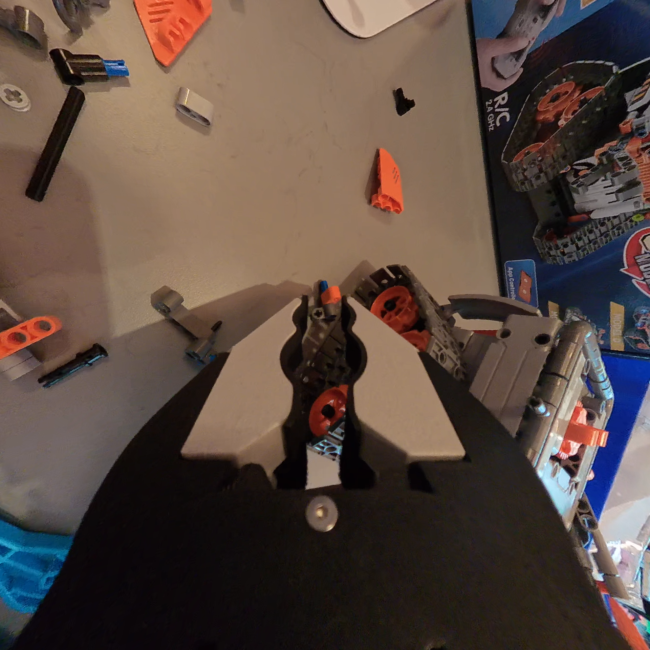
When pixel (167, 562) and pixel (168, 208) are compared by camera distance, the farther is pixel (168, 208).
Depth-wise, pixel (414, 98) exceeds pixel (506, 348) by 3.1 inches.
The depth at pixel (40, 432) is 4.6 inches.
Along the camera's viewing axis, pixel (174, 2) is 4.8 inches out.
Seen from the camera, pixel (340, 461) lies at a depth of 7.1 inches.
